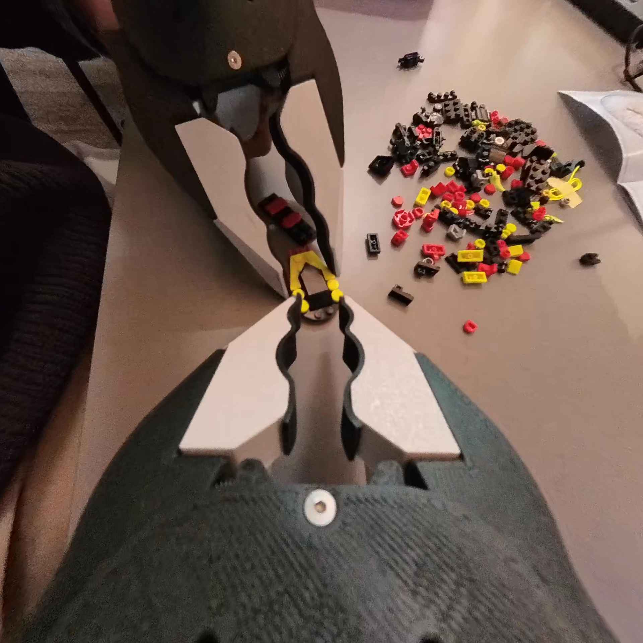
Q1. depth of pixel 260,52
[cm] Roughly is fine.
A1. Close to 12 cm.

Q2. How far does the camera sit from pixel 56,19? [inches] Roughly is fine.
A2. Looks like 6 in.

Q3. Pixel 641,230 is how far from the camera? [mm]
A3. About 238 mm from the camera.

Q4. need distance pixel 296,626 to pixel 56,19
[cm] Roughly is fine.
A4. Just about 30 cm.

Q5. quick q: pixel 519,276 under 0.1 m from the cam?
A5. no

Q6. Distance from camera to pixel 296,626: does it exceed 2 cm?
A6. yes

